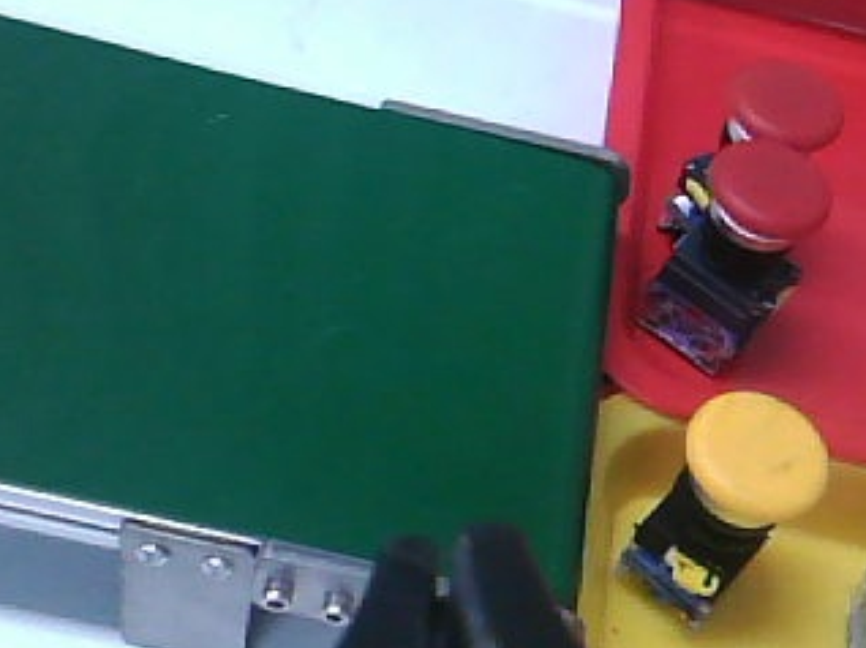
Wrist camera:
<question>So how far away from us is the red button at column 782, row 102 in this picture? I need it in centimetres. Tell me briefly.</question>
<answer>I'd say 42.8 cm.</answer>
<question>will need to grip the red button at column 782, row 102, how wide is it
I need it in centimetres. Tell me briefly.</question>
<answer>Roughly 3.6 cm.</answer>
